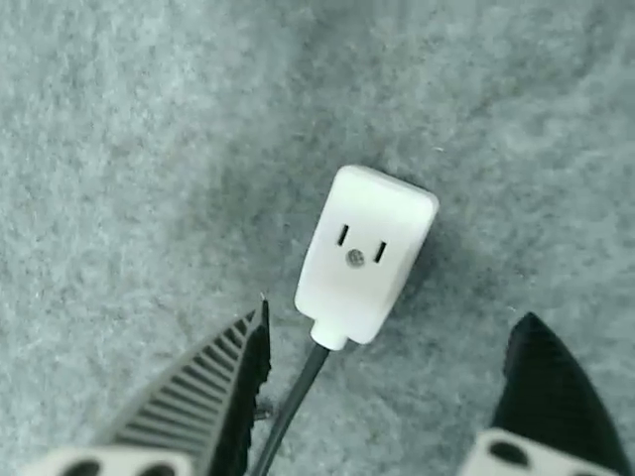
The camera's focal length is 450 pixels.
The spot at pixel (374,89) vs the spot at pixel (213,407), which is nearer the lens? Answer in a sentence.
The spot at pixel (213,407) is closest.

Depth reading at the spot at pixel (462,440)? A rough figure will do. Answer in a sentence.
It's about 15 cm away.

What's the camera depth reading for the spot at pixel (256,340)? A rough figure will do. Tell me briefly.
11 cm from the camera.

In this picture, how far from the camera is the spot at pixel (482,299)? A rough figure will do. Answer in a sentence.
It's about 14 cm away.

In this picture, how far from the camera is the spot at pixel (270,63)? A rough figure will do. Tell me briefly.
16 cm.

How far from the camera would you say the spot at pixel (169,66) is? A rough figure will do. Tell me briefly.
18 cm.

